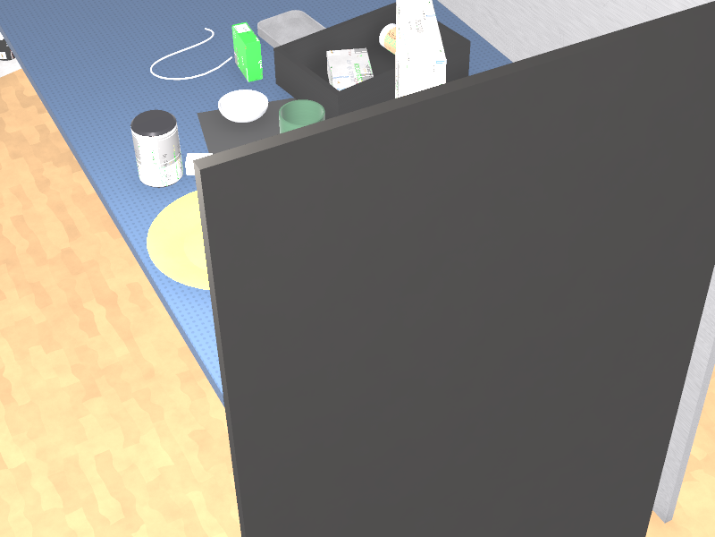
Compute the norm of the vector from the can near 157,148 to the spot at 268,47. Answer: 0.48 m
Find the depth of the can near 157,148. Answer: 1.86 m
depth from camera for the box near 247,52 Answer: 2.12 m
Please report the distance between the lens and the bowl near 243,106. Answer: 2.09 m
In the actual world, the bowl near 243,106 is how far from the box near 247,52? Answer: 0.11 m
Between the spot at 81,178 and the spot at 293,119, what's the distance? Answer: 1.65 m
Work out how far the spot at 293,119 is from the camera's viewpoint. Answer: 1.93 m
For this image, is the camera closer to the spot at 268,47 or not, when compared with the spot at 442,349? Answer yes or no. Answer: no
